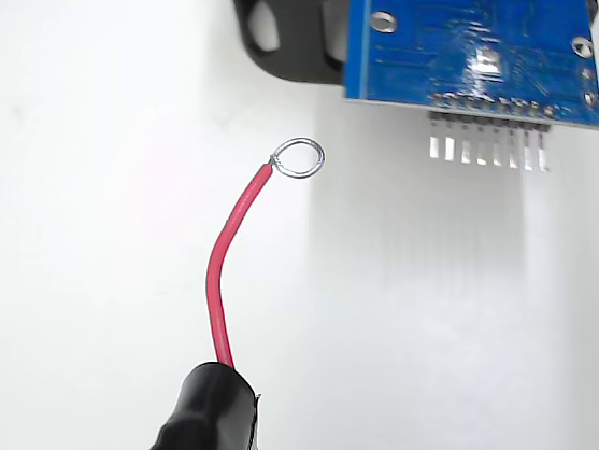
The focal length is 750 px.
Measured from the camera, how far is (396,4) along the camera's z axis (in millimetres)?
235

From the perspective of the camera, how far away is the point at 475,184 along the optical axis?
0.295m

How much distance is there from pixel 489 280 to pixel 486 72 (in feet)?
0.300

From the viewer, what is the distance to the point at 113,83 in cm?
32.9

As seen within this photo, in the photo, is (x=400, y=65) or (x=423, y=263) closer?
(x=400, y=65)

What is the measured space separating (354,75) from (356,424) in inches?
5.03

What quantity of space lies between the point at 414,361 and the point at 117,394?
117 millimetres

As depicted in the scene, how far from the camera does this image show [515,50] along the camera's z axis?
0.744ft

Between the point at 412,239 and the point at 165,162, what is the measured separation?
10.9cm

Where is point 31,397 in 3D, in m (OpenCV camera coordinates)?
(-0.111, 0.072, 0.282)

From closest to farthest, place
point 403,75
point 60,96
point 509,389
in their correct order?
point 403,75
point 509,389
point 60,96

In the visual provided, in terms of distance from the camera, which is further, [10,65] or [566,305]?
[10,65]

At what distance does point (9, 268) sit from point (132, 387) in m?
0.080

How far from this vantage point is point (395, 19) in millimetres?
233

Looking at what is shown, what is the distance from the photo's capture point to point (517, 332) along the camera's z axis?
274 mm

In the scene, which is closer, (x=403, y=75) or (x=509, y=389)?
(x=403, y=75)

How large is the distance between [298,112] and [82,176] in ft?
0.324

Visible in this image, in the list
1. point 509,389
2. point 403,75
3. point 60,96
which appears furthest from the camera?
point 60,96

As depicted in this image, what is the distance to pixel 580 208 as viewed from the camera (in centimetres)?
28.8

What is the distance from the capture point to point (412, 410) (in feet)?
0.878

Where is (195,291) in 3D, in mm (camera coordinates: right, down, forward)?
(-41, 26, 292)

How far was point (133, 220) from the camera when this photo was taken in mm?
305

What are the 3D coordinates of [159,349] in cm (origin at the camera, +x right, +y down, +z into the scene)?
(-5.5, 4.9, 28.5)
